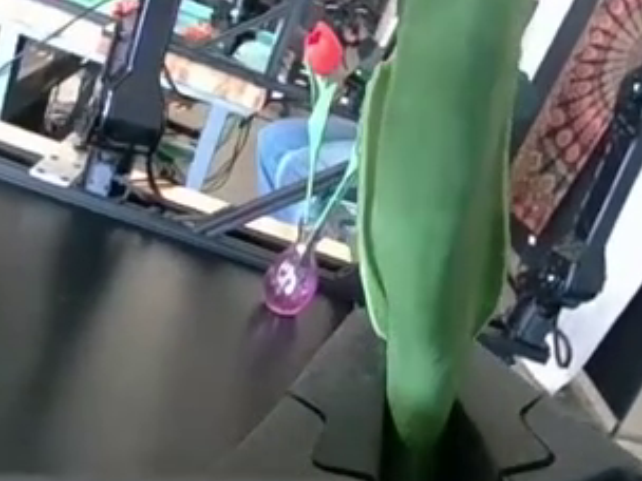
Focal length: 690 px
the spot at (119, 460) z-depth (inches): 20.1
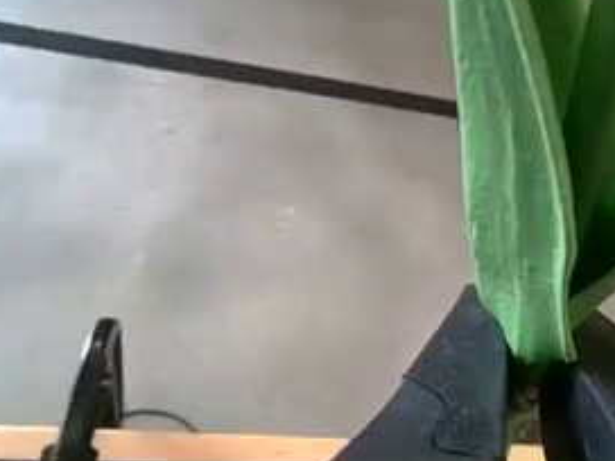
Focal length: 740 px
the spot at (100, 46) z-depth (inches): 75.0
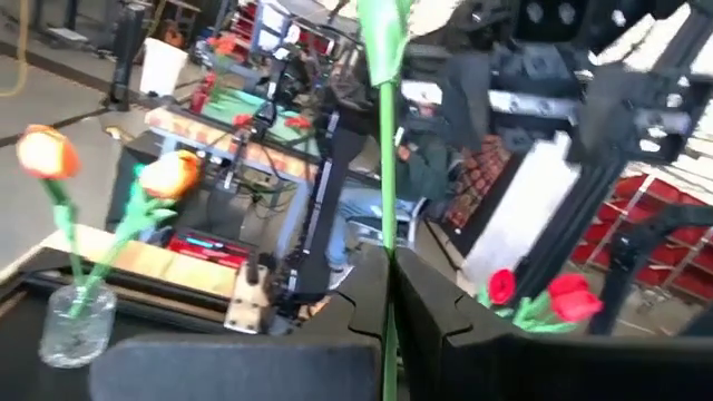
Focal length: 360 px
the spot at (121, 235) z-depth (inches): 14.3
